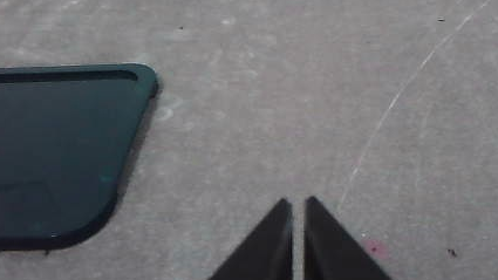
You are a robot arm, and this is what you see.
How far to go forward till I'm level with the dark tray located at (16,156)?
172 millimetres along the approach axis.
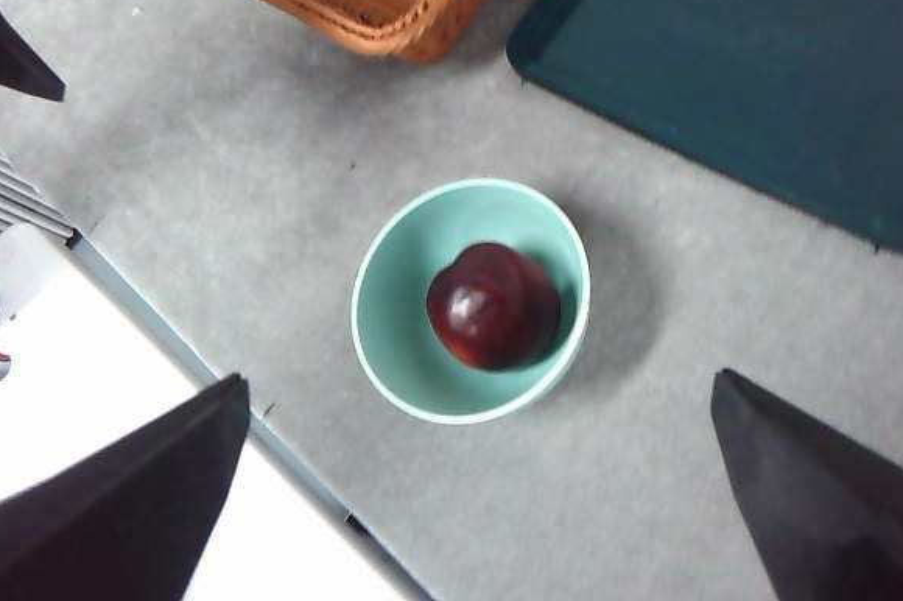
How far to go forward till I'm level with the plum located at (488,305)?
180 millimetres along the approach axis.
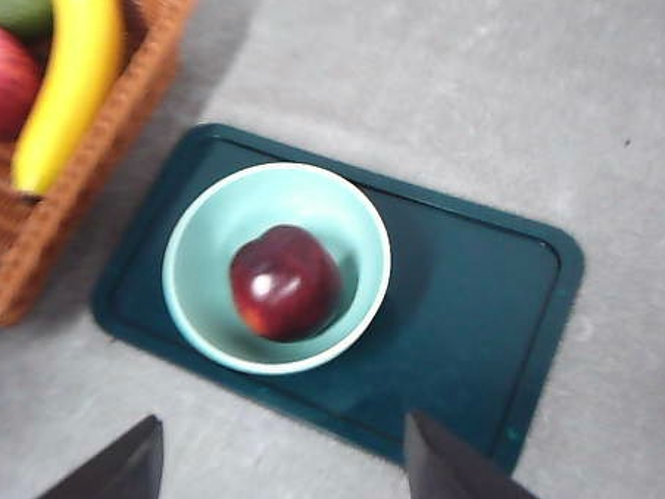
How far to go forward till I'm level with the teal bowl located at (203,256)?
255 millimetres along the approach axis.
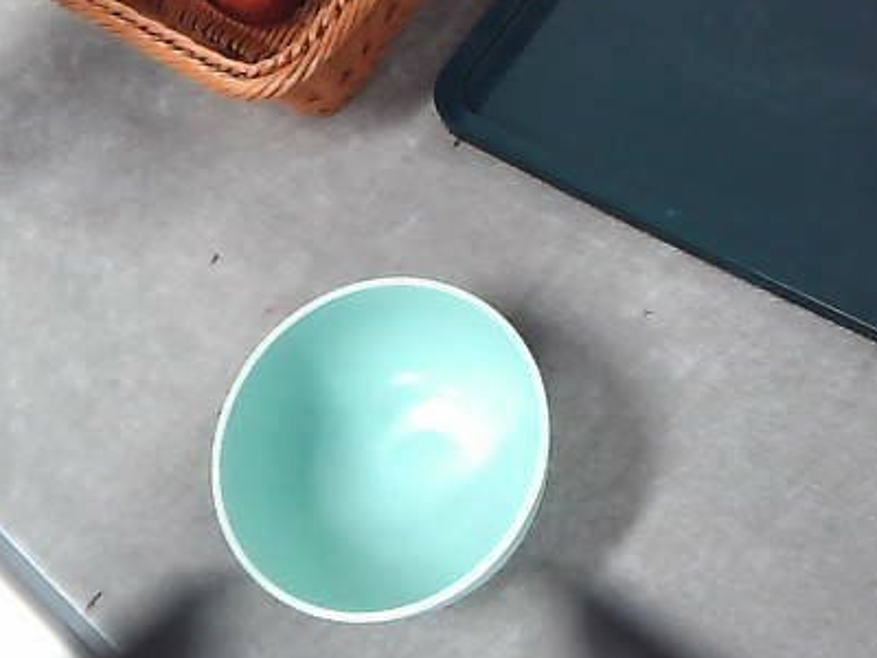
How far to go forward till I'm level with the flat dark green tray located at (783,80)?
294 millimetres along the approach axis.
